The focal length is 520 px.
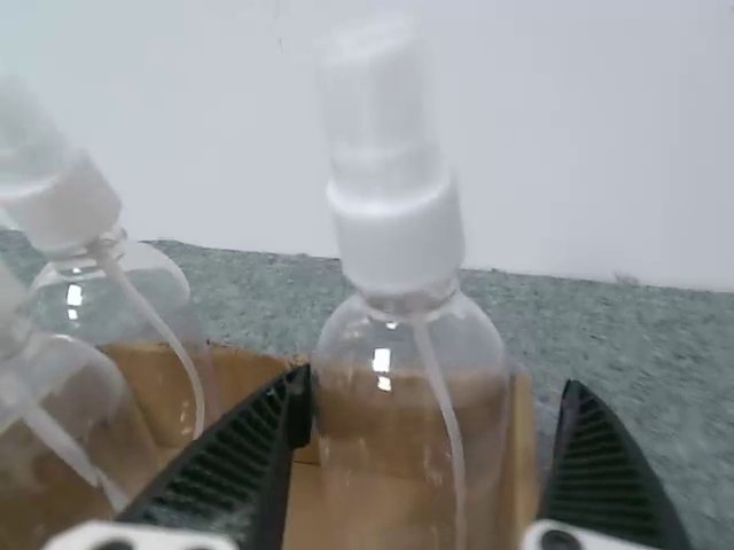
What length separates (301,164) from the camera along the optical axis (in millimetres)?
312

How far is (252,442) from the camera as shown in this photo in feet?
0.32

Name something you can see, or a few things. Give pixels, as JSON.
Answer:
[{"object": "capped bottle", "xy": [396, 379]}]

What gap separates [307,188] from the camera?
31.9cm

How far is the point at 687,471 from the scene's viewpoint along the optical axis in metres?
0.18

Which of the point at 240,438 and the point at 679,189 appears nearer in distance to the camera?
the point at 240,438

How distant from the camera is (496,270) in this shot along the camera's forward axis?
0.30 meters

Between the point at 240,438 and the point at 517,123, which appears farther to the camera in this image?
the point at 517,123

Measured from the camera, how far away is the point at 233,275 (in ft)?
1.16

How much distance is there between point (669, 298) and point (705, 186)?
5.8 cm

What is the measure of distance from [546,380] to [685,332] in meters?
0.07

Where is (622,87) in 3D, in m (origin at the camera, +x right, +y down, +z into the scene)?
(0.110, -0.085, 0.234)

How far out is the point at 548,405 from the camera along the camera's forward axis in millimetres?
211

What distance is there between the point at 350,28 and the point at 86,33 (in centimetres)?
17.4

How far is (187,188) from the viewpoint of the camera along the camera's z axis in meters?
0.35

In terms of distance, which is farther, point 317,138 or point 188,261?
point 188,261

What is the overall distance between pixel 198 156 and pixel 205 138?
0.049 feet

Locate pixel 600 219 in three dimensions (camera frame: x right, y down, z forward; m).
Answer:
(0.114, -0.029, 0.267)
